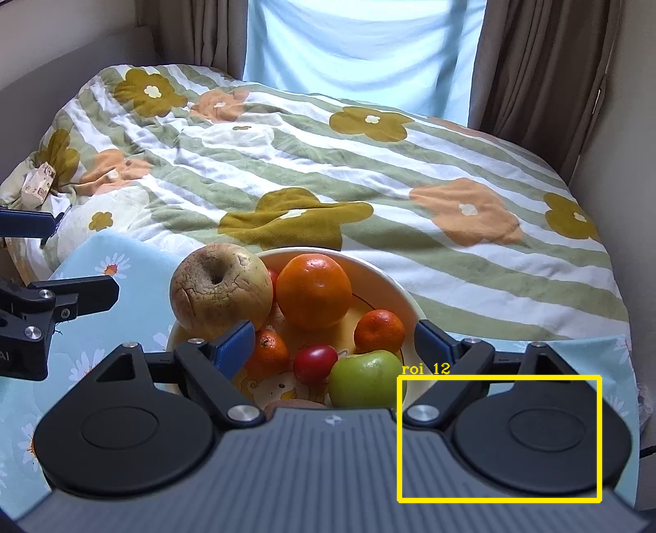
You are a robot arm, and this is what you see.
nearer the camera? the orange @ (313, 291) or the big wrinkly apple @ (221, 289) Out of the orange @ (313, 291) and the big wrinkly apple @ (221, 289), closest to the camera is the big wrinkly apple.
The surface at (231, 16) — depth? The distance between the lens and the surface at (231, 16) is 1.064 m.
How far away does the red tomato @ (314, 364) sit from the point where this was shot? Looking through the camera, the red tomato @ (314, 364) is about 0.201 m away.
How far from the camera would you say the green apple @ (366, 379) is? Looking through the camera, the green apple @ (366, 379) is about 0.178 m away.
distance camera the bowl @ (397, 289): The estimated depth of the bowl @ (397, 289) from the camera is 0.246 m.
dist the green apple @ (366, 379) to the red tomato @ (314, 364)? The actual distance between the green apple @ (366, 379) and the red tomato @ (314, 364) is close to 0.041 m.
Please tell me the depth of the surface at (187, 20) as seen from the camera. The distance from the camera to the surface at (187, 20) comes out to 1.021 m.
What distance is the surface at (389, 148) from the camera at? The scene depth at the surface at (389, 148) is 0.842 m.
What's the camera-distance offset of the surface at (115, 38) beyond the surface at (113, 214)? Along the viewing axis, the surface at (115, 38) lies beyond the surface at (113, 214) by 0.283 m.
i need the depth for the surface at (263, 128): From where the picture was taken, the surface at (263, 128) is about 0.880 m away.
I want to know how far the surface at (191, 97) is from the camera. The image puts the surface at (191, 97) at a depth of 1.041 m.
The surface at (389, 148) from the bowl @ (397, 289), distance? The real-world distance between the surface at (389, 148) and the bowl @ (397, 289) is approximately 0.692 m.
